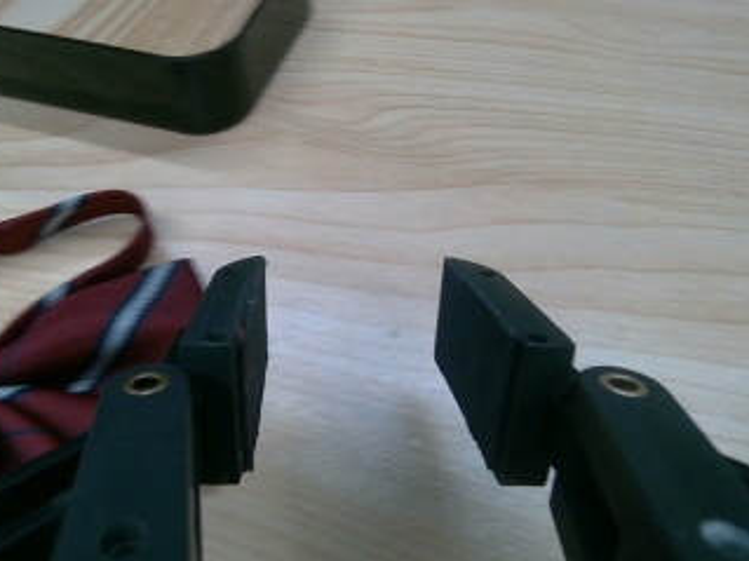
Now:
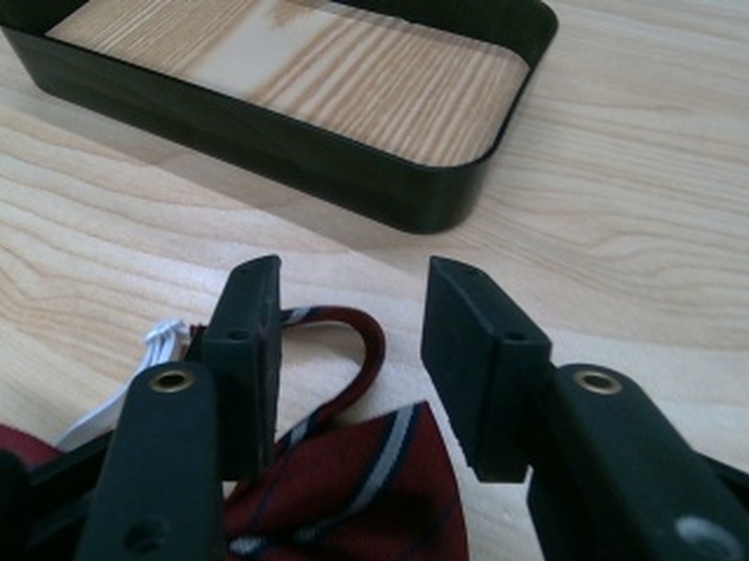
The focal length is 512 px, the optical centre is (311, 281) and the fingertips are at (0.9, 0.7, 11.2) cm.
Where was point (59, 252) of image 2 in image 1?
out of view
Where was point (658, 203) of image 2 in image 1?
[419, 81]
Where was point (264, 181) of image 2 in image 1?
[63, 113]
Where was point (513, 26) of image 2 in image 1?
out of view
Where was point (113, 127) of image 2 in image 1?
out of view
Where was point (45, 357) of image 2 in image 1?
out of view
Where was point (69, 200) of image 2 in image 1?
out of view
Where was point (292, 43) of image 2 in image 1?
out of view
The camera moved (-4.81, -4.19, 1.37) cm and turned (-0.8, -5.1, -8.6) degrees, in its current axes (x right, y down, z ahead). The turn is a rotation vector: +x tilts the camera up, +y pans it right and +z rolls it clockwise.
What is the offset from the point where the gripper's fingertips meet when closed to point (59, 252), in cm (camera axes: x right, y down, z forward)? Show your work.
Same point in image 1: out of view, so can't triangulate
Depth ≈ 16.9 cm
Right of the camera = (x - centre x) * depth / focal length = (59 - 311) * 16.9 / 512 = -8.3 cm
Down from the camera = (y - centre y) * depth / focal length = (252 - 281) * 16.9 / 512 = -1.0 cm
From the fingertips = (right, down, depth) - fingertips = (-8.3, -1.0, 16.9) - (0.9, 0.7, 11.2) = (-9.2, -1.7, 5.7) cm
Between the fingers? no
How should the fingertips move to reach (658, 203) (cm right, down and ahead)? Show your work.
Same point in image 1: (419, 81)
Lens distortion: small
Corrected for the turn = (419, 81) rotated by (0.8, 5.1, 8.6) degrees = (499, 90)
Disparity in x = 499 - 658 = -159 px
Pixels from centre = 499 - 311 = 188 px
Depth = (focal length * move right - pixels from centre * move ahead) / disparity = (512 * (-4.81) - 188 * 1.37) / (-159) = (-2462.72 - 257.56) / (-159) = -2720.28 / (-159) = 17.1 cm
Right of the camera = (x - centre x) * depth / focal length = (658 - 311) * 17.1 / 512 = 11.6 cm
Down from the camera = (y - centre y) * depth / focal length = (203 - 281) * 17.1 / 512 = -2.6 cm
From the fingertips = (right, down, depth) - fingertips = (11.6, -2.6, 17.1) - (0.9, 0.7, 11.2) = (10.7, -3.3, 5.9) cm
Between the fingers? no
